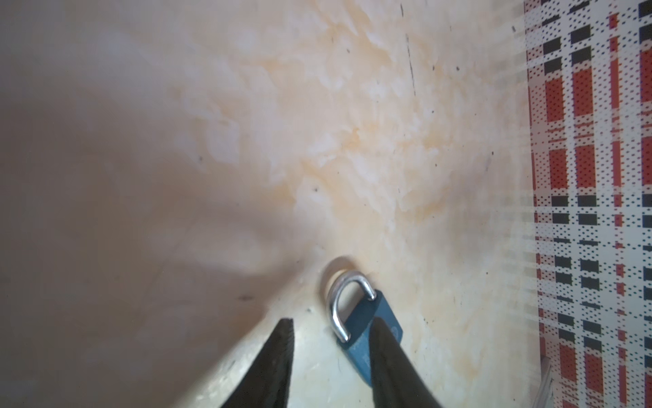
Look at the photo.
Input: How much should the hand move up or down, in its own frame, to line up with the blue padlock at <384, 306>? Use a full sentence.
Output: The up/down move of the end effector in its own frame that lines it up with the blue padlock at <384, 306> is 0.025 m down.
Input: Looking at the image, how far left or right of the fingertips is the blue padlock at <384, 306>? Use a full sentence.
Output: The lateral shift required before the jaws line up with the blue padlock at <384, 306> is 0.033 m right.
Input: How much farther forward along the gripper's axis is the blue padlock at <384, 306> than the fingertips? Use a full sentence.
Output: For the fingertips to be even with the blue padlock at <384, 306>, the arm must advance 0.033 m.
